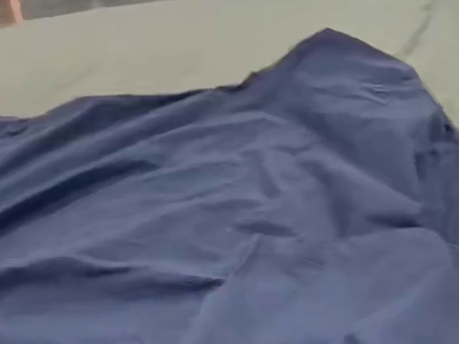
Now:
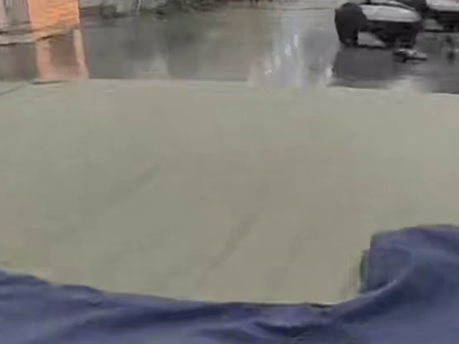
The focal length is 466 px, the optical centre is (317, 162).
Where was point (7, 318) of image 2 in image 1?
out of view
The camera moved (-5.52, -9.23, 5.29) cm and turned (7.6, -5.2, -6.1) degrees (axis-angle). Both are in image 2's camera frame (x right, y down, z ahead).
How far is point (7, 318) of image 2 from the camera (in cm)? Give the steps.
Same point in image 1: out of view, so can't triangulate
Depth by eye ≈ 34.7 cm
